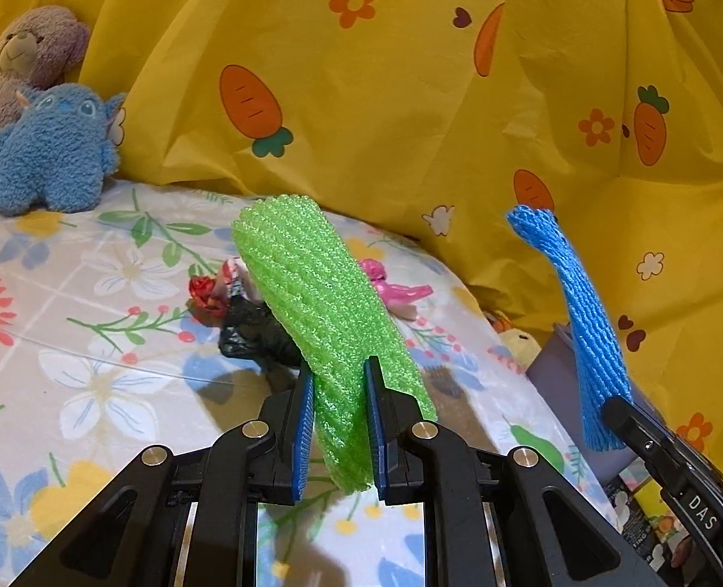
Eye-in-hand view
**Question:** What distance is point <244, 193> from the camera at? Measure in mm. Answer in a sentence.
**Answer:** It's about 487 millimeters away.

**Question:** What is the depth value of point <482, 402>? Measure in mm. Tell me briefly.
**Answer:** Approximately 323 millimeters.

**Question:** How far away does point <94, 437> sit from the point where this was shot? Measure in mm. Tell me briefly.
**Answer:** Maybe 134 millimeters.

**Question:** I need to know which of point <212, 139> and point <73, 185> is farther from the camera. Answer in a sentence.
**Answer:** Point <212, 139> is farther.

